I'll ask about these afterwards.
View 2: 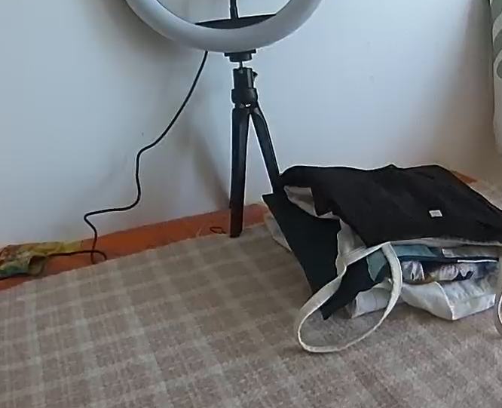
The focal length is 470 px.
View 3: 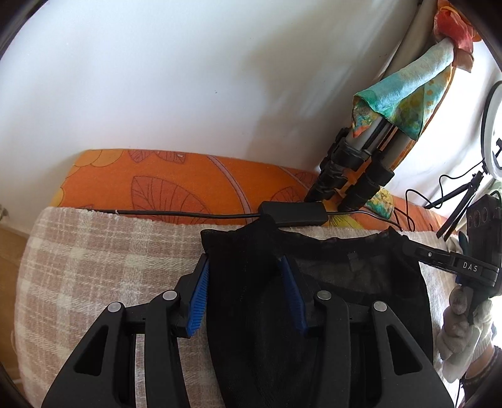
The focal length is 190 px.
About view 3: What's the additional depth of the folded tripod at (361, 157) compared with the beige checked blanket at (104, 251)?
approximately 1.4 inches
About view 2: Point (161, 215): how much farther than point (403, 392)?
approximately 12.0 inches
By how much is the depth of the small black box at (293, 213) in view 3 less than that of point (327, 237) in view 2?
11.1 inches
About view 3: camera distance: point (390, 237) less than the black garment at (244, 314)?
no
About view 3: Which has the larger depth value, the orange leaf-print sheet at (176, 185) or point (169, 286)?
the orange leaf-print sheet at (176, 185)
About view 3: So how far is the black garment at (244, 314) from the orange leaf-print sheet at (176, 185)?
approximately 4.7 inches
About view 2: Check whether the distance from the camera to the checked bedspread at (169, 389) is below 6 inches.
no
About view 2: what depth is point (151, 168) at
approximately 23.5 inches
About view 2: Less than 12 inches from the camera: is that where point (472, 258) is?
no
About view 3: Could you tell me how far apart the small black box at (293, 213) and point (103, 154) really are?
approximately 8.1 inches
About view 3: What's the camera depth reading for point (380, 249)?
approximately 7.0 inches
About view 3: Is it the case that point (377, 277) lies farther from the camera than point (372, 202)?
no
